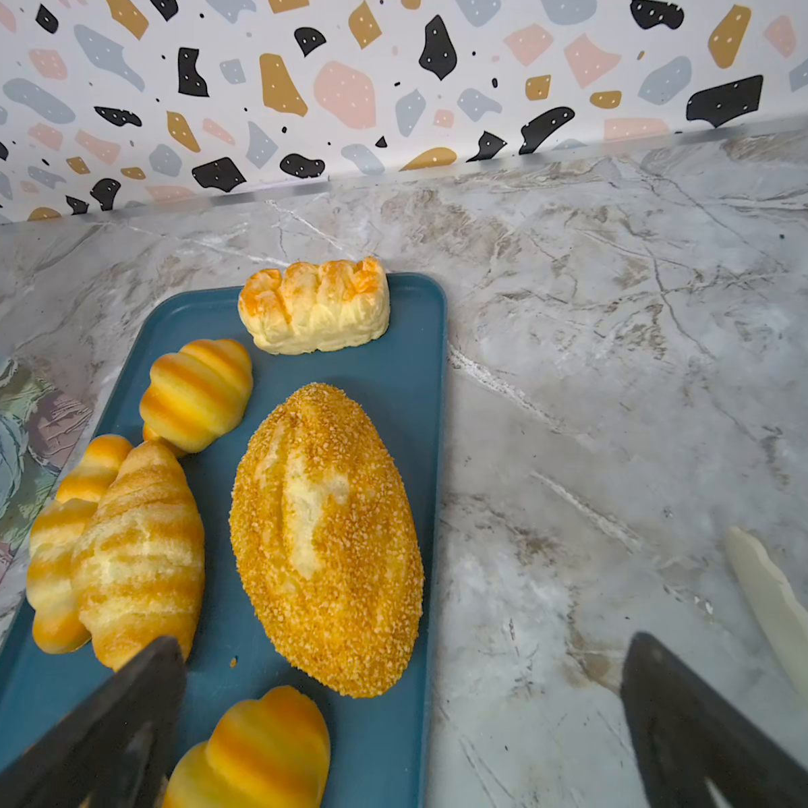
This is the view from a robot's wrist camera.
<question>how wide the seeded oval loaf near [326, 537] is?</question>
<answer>About 0.094 m across.</answer>
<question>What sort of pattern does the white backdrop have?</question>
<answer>It has a terrazzo-like pattern of irregular pink, black, mustard and grey-blue shapes, many with small dots.</answer>
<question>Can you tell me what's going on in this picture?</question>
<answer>Several golden, bread-like pieces sit on a tray on a marbled surface, with a patterned backdrop behind and two dark, blurry gripper tips at the bottom.</answer>
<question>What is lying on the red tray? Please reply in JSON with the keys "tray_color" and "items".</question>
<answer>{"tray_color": "blue, not red", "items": "several golden bread-like pieces"}</answer>
